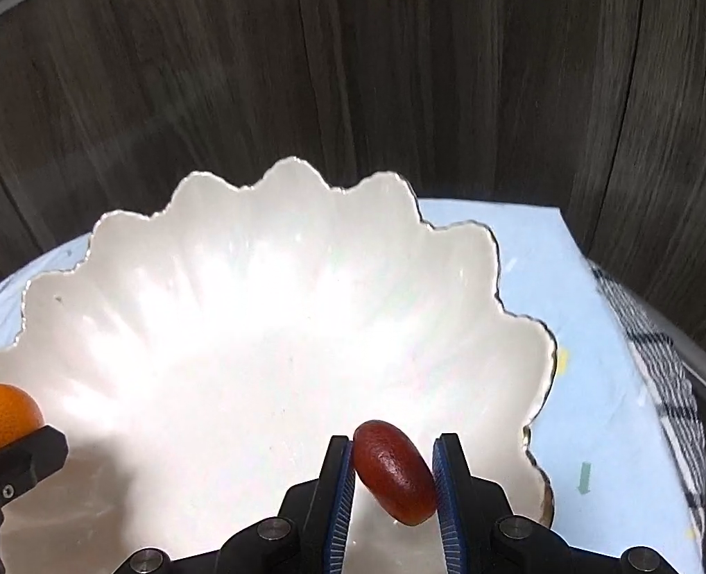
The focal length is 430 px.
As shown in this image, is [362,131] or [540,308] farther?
[362,131]

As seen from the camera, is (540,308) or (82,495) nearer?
(82,495)

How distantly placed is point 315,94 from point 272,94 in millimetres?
59

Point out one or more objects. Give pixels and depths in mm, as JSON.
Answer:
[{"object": "small red fruit", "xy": [394, 472], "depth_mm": 99}]

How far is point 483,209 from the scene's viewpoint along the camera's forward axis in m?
0.298

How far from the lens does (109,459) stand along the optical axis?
0.190 meters

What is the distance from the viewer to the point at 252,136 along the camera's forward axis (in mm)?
510

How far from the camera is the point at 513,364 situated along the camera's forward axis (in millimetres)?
145

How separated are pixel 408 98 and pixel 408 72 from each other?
0.031 metres

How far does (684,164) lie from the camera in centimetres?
20.1

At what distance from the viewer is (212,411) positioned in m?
0.206

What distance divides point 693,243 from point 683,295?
0.140ft

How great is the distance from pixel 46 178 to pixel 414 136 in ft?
1.389

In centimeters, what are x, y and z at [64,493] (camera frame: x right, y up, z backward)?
(-15.5, -10.1, -16.7)

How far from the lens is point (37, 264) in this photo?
34.7 centimetres

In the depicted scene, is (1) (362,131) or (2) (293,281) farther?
(1) (362,131)

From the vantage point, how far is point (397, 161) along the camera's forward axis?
0.513 meters

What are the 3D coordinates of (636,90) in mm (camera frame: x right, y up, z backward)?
(175, 133, -209)
